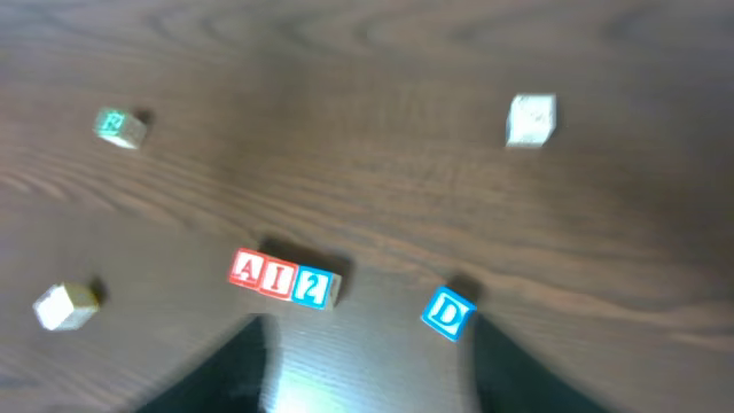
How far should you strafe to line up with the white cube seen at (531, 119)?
right by 0.135 m
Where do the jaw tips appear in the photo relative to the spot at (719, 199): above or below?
below
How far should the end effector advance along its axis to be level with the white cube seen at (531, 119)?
roughly 0.231 m
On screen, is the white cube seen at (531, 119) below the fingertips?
no
